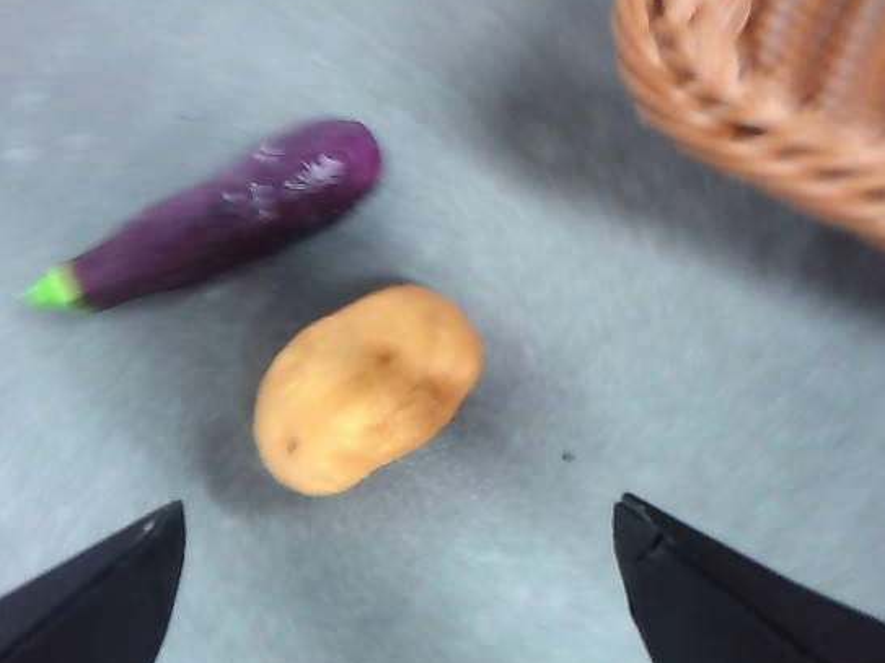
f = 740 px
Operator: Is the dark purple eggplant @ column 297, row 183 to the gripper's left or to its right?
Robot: left
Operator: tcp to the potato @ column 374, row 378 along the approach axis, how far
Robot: around 132 millimetres
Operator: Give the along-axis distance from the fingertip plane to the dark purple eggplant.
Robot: around 201 millimetres
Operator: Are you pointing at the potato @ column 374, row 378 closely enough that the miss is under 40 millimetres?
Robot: yes
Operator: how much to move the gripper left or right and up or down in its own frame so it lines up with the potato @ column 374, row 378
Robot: left by 10 millimetres, down by 23 millimetres
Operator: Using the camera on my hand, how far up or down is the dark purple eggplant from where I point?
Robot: up by 38 millimetres
